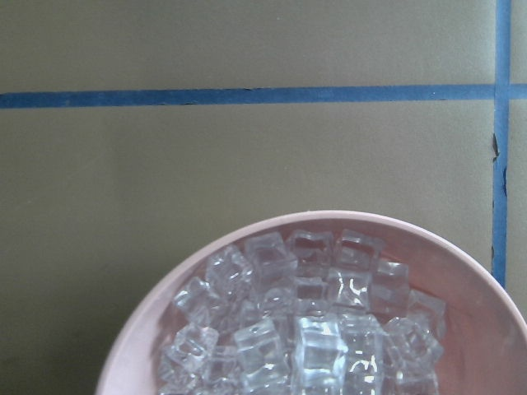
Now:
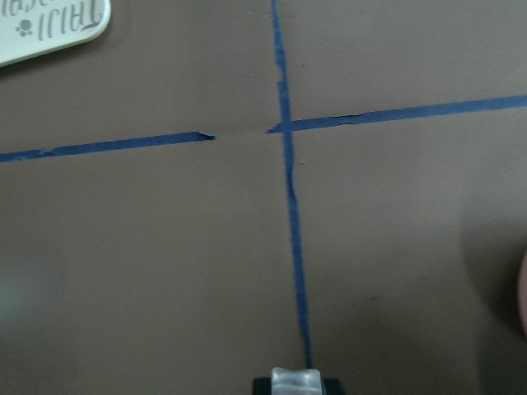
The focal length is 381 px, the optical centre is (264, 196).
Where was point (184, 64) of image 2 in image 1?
out of view
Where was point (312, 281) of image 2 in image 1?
out of view
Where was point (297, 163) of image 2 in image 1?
out of view
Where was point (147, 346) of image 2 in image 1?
out of view
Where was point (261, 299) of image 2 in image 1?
out of view
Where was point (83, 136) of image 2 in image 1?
out of view
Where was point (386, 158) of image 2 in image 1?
[29, 163]
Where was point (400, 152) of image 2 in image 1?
[49, 156]
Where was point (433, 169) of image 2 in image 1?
[94, 183]
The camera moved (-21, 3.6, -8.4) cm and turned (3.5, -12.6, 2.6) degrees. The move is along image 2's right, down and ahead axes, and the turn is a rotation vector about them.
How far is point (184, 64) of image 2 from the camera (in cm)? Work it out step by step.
Same point in image 1: out of view, so can't triangulate
Depth ≈ 39.1 cm
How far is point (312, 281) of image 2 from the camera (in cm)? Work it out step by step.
Same point in image 1: out of view, so can't triangulate
Depth ≈ 37.2 cm
